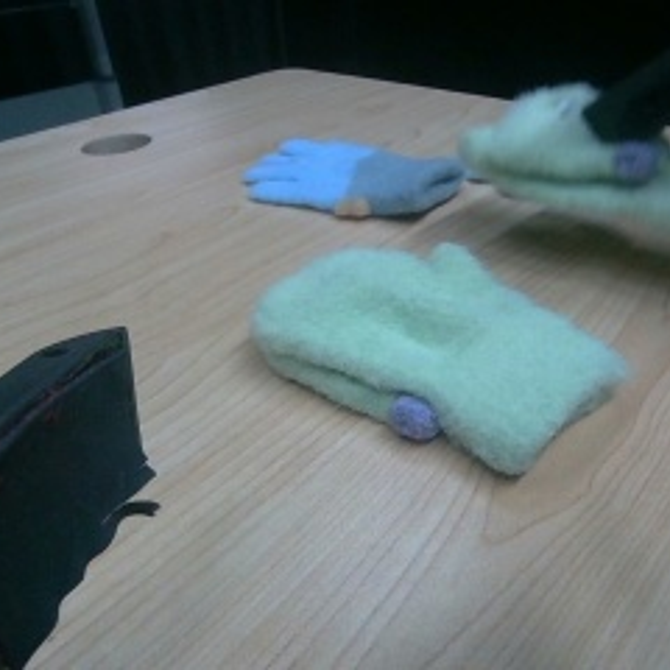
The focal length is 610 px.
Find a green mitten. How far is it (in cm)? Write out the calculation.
Location: (395, 328)
Edges: (296, 273), (578, 414)
Size in the image = √((578 - 296)² + (414 - 273)²) = 315 px
Real size ≈ 10.5 cm
Distance = focal length · real size / size in the image = 610 · 10.5 / 315 = 20.3 cm
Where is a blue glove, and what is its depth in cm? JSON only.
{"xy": [350, 180], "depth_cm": 33.2}
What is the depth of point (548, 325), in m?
0.20
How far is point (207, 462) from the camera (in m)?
0.18
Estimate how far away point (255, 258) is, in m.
0.28
